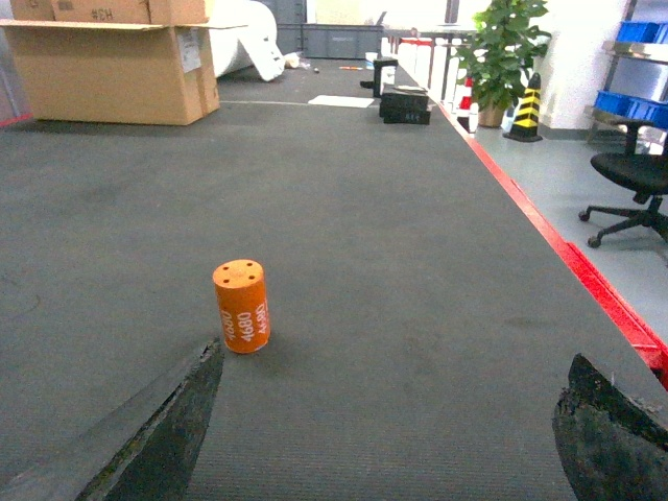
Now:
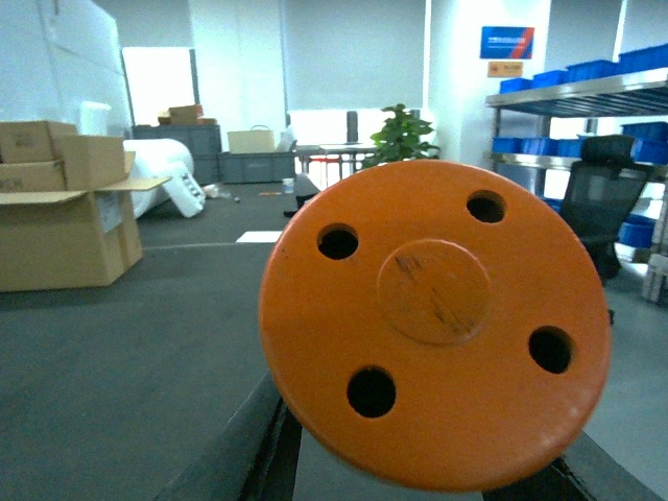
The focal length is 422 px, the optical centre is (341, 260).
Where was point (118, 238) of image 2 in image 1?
[197, 82]
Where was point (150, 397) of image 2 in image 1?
[213, 201]
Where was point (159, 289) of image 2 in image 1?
[230, 132]
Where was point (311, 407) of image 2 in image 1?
moved
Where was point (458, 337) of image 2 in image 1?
out of view
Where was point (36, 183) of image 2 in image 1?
[124, 14]
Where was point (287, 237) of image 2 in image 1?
moved
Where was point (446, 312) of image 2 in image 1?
out of view
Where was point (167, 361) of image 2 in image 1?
[230, 180]
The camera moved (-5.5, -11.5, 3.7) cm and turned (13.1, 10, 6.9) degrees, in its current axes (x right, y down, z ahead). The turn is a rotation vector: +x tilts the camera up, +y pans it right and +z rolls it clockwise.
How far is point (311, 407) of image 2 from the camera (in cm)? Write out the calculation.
Match in image 1: it moved, so can't triangulate
Estimated depth ≈ 6.9 cm
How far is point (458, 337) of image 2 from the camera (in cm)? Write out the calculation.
Match in image 1: out of view, so can't triangulate
Estimated depth ≈ 7.2 cm
